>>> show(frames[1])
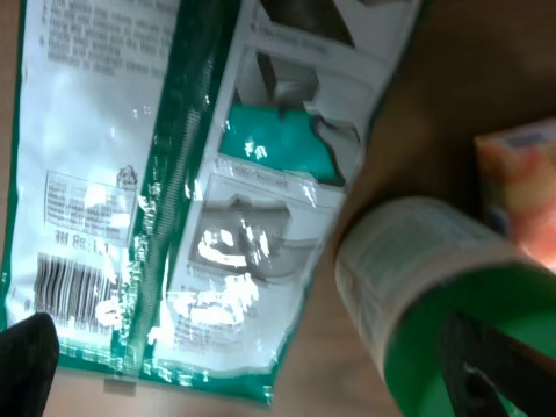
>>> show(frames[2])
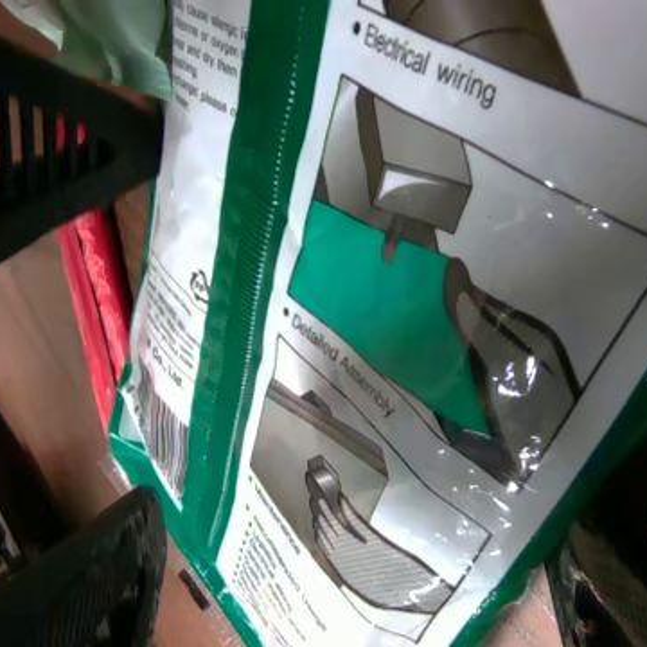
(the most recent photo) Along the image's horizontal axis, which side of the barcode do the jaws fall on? Right
